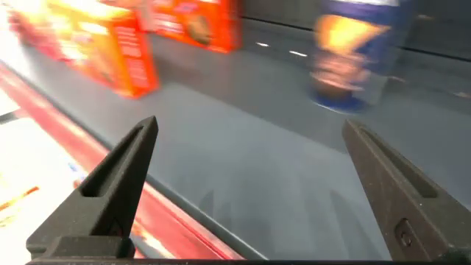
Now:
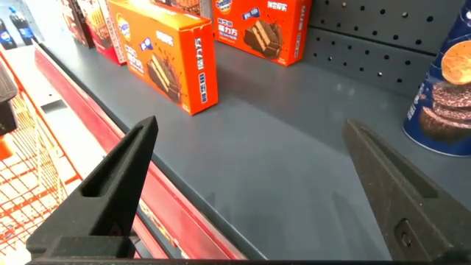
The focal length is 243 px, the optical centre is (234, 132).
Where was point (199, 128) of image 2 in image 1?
[141, 111]
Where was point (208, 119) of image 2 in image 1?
[150, 103]
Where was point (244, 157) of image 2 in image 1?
[181, 131]
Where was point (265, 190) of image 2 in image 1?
[197, 155]
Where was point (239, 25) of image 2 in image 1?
[180, 19]
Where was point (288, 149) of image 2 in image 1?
[220, 122]
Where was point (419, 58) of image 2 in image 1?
hidden
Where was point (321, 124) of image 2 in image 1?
[252, 99]
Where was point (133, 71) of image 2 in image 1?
[77, 65]
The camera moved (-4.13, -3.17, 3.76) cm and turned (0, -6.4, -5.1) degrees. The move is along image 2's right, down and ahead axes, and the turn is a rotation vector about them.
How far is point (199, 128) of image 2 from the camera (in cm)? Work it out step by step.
Match in image 1: (141, 111)
Lens distortion: small
Corrected for the turn = (141, 111) rotated by (0, 6.4, 5.1) degrees = (173, 105)
Parallax in x = 173 − 199 = -26 px
Pixels from centre = 173 − 234 = -61 px
Depth = (focal length × move right − pixels from centre × move ahead) / parallax = (243 × (-4.13) − (-61) × 3.76) / (-26) = (-1003.59 − (-229.36)) / (-26) = -774.23 / (-26) = 29.8 cm
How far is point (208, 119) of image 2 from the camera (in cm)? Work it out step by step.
Match in image 1: (150, 103)
Lens distortion: small
Corrected for the turn = (150, 103) rotated by (0, 6.4, 5.1) degrees = (182, 98)
Parallax in x = 182 − 208 = -26 px
Pixels from centre = 182 − 234 = -52 px
Depth = (focal length × move right − pixels from centre × move ahead) / parallax = (243 × (-4.13) − (-52) × 3.76) / (-26) = (-1003.59 − (-195.52)) / (-26) = -808.07 / (-26) = 31.1 cm
